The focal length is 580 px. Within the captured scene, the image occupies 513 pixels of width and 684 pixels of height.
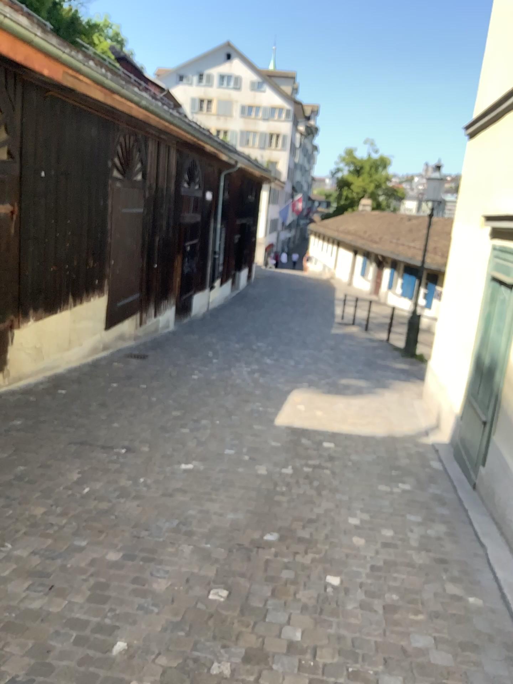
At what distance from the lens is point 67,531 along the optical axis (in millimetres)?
3248

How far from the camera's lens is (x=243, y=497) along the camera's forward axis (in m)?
4.02

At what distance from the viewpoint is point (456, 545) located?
3504 mm

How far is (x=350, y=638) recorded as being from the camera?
247 centimetres

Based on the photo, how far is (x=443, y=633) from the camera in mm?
2576

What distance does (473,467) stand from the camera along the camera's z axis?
4539 millimetres

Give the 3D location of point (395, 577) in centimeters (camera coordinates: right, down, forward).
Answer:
(73, 126, 306)

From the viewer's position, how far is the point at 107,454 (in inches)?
182

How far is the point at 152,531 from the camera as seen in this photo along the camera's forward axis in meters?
3.34

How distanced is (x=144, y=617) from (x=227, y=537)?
3.00 feet

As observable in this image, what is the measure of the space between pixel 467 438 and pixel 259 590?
2.69 m

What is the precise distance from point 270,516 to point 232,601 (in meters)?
1.07

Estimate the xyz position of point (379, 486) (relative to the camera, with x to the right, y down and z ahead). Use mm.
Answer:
(933, 1121, 4410)

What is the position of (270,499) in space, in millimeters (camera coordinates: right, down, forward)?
(85, 1112, 4008)

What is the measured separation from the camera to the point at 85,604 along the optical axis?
2.56 metres
